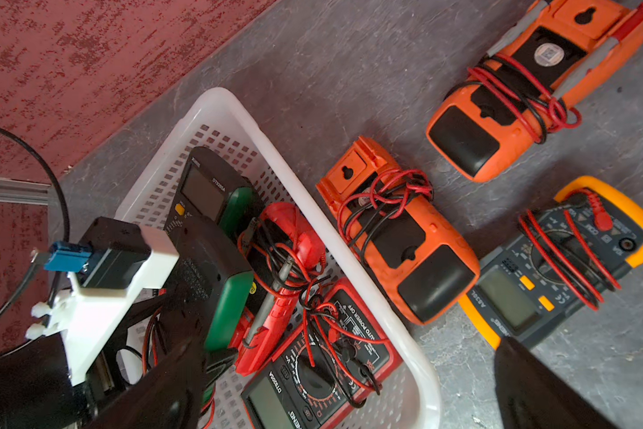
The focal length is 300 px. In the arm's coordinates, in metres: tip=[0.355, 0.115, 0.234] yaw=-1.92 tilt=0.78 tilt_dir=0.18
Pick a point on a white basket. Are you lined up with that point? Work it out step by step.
White basket: at (412, 368)
Spot straight below the gripper: (438, 292)
Gap right in the picture ≈ -0.008 m
Gap up in the picture ≈ -0.038 m
Picture right, in the arm's axes = (cos(yaw), sin(yaw)) = (cos(-1.92), sin(-1.92)) = (-0.342, -0.940)
Picture up, in the arm's axes = (-sin(yaw), cos(yaw)) = (0.940, -0.342)
Move = gap right × picture right + gap up × picture up = -0.008 × (-0.342, -0.940) + (-0.038) × (0.940, -0.342) = (-0.033, 0.021) m
New position = tip + move = (0.355, 0.115) + (-0.033, 0.021) = (0.322, 0.136) m
Length of the move = √((-0.033)² + 0.021²) = 0.039 m
Lined up (within 0.02 m)? 0.039 ≥ 0.02, so no
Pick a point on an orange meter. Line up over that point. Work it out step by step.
Orange meter: at (403, 243)
Spot straight below the gripper: (438, 292)
Gap right in the picture ≈ -0.028 m
Gap up in the picture ≈ 0.036 m
Picture right, in the arm's axes = (cos(yaw), sin(yaw)) = (cos(-1.92), sin(-1.92)) = (-0.342, -0.940)
Picture up, in the arm's axes = (-sin(yaw), cos(yaw)) = (0.940, -0.342)
Move = gap right × picture right + gap up × picture up = -0.028 × (-0.342, -0.940) + 0.036 × (0.940, -0.342) = (0.043, 0.014) m
New position = tip + move = (0.355, 0.115) + (0.043, 0.014) = (0.398, 0.129) m
Length of the move = √(0.043² + 0.014²) = 0.045 m
Lined up before the move (within 0.02 m)? 0.045 ≥ 0.02, so no
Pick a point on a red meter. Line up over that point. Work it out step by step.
Red meter: at (315, 378)
Spot straight below the gripper: (438, 292)
Gap right in the picture ≈ -0.116 m
Gap up in the picture ≈ -0.079 m
Picture right, in the arm's axes = (cos(yaw), sin(yaw)) = (cos(-1.92), sin(-1.92)) = (-0.342, -0.940)
Picture up, in the arm's axes = (-sin(yaw), cos(yaw)) = (0.940, -0.342)
Move = gap right × picture right + gap up × picture up = -0.116 × (-0.342, -0.940) + (-0.079) × (0.940, -0.342) = (-0.035, 0.136) m
New position = tip + move = (0.355, 0.115) + (-0.035, 0.136) = (0.320, 0.251) m
Length of the move = √((-0.035)² + 0.136²) = 0.140 m
Lined up before the move (within 0.02 m)? 0.140 ≥ 0.02, so no
